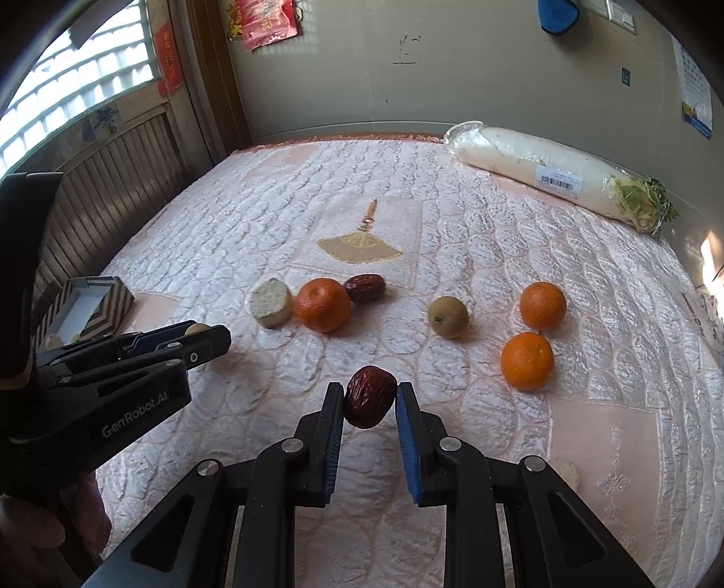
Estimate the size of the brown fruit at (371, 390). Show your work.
Actual size ≈ 2.8 cm
Edges: (354, 426), (382, 369)
Size in pixels = √((382 − 354)² + (426 − 369)²) = 64 px
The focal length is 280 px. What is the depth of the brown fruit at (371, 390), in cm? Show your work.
Distance from the camera = focal length × actual size / size in pixels = 280 × 2.8 / 64 = 12.2 cm
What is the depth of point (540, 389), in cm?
13.7
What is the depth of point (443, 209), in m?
0.257
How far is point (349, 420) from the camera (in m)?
0.115
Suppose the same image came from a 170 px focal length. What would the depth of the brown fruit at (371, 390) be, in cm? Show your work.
Distance from the camera = focal length × actual size / size in pixels = 170 × 2.8 / 64 = 7.4 cm
